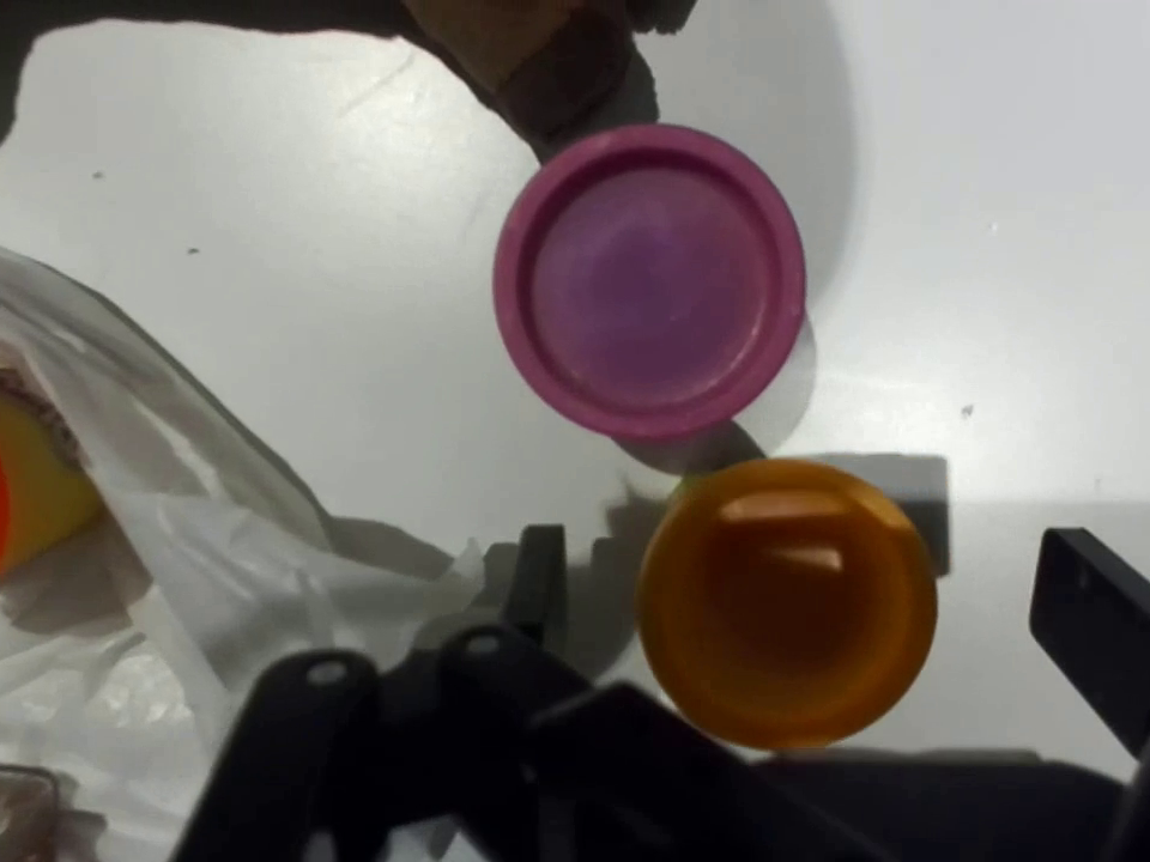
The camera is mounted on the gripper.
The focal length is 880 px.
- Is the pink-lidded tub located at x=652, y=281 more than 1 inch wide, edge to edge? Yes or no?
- Yes
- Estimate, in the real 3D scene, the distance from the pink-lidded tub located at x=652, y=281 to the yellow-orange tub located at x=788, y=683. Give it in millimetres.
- Looks like 73 millimetres.
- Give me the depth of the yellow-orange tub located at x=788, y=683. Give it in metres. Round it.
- That's 0.15 metres.
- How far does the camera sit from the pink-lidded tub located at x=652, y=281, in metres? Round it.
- I'd say 0.15 metres.
